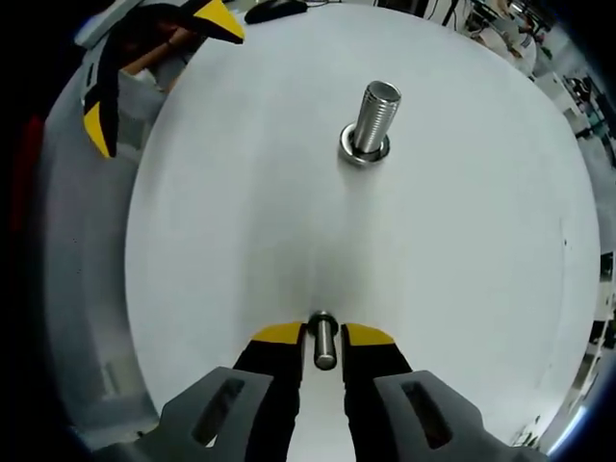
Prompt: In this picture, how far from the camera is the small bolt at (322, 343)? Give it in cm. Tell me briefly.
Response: 10 centimeters or so.

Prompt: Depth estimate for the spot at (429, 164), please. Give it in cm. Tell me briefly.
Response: Estimated at 14 centimeters.

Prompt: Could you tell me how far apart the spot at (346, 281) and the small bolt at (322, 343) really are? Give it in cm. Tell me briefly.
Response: Roughly 5 centimeters in a straight line.

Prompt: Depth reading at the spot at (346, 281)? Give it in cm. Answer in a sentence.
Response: That's 13 centimeters.

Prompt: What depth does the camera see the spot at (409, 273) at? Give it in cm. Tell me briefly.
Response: Estimated at 13 centimeters.

